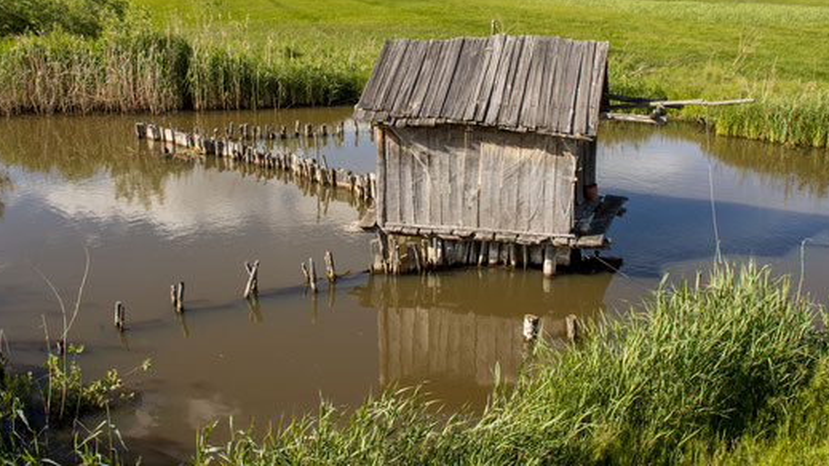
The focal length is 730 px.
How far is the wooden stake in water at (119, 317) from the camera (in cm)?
971.1
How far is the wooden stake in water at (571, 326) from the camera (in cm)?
914.8
